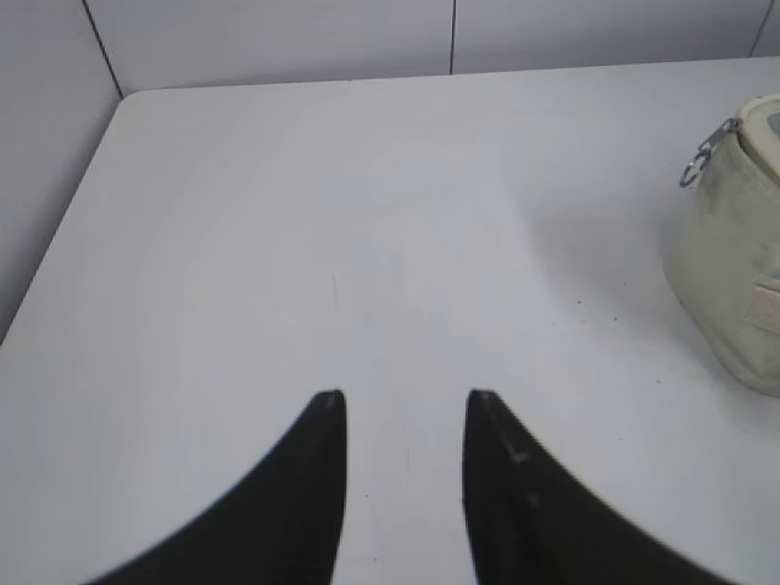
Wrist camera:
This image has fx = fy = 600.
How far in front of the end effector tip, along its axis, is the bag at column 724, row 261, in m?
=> 0.274 meters
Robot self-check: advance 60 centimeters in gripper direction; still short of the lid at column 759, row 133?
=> No
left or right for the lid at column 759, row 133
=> Right
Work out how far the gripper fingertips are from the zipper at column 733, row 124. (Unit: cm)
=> 36.0 centimeters
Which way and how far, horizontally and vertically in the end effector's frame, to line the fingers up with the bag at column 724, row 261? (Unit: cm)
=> Right by 21.4 centimeters / down by 5.9 centimeters
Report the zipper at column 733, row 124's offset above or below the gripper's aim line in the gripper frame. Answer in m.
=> Up by 0.026 meters
